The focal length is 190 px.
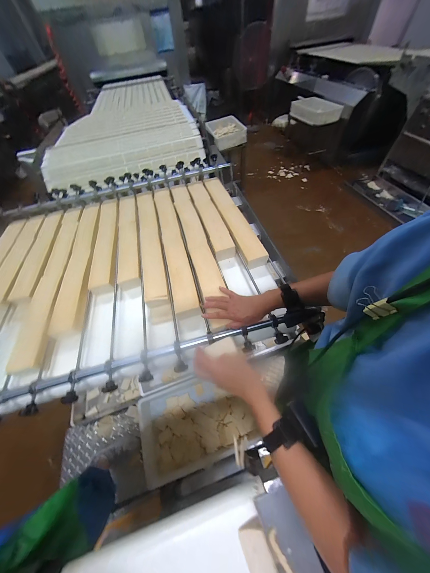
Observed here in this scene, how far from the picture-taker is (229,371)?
37.9cm

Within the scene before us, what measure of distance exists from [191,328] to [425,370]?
497mm

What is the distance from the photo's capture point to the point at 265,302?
0.474 m

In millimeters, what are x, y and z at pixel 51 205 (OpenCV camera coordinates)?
(-852, -422, 972)

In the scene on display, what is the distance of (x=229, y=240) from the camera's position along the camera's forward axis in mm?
695

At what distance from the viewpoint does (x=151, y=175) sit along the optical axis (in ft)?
3.862

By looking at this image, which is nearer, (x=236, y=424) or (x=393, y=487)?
(x=393, y=487)

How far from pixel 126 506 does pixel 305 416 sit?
136.2 centimetres

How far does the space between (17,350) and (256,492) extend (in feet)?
2.623

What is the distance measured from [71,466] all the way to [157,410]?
58.6cm

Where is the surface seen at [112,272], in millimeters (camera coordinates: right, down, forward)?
(-392, -54, 714)

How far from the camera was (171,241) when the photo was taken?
28.58 inches

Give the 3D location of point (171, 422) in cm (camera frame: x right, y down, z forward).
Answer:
(-26.7, 83.5, 114.2)

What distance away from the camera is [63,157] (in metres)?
1.432

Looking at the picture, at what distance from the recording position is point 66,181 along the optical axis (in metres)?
1.414

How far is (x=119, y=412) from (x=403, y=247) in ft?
5.252

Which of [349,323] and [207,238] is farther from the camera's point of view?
[207,238]

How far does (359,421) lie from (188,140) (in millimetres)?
1852

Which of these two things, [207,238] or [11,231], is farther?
[11,231]

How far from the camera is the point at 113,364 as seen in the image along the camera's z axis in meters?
0.500

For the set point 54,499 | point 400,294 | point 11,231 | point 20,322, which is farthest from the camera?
point 11,231

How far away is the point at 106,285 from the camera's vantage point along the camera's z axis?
0.677 m

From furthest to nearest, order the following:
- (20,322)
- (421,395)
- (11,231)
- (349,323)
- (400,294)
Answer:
(11,231) → (20,322) → (349,323) → (400,294) → (421,395)
